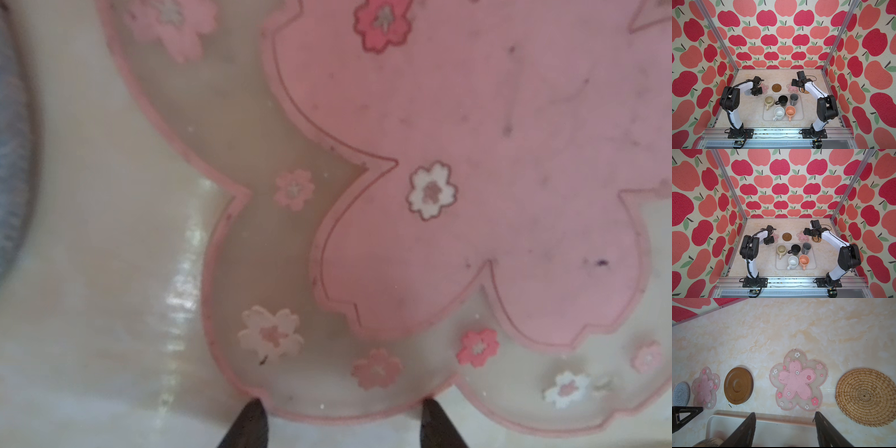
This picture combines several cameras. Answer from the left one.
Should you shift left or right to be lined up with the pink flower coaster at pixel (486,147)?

Right, as far as I can tell.

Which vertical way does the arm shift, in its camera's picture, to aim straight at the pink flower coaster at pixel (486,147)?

Up, as the camera sees it.

